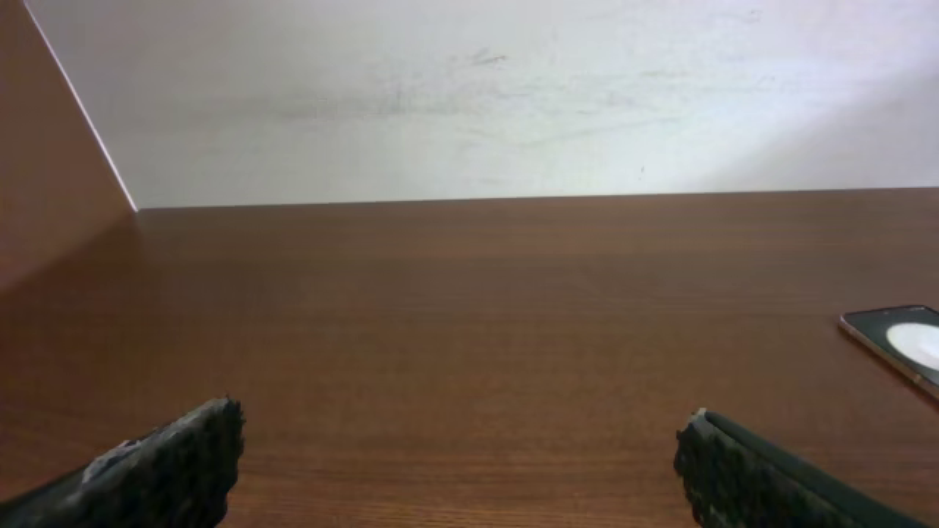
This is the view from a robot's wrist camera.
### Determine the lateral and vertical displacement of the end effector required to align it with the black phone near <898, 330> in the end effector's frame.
31.2 cm right / 12.2 cm down

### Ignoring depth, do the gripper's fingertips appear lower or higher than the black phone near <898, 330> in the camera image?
lower

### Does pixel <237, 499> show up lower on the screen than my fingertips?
yes

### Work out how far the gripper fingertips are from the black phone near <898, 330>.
~39.9 cm

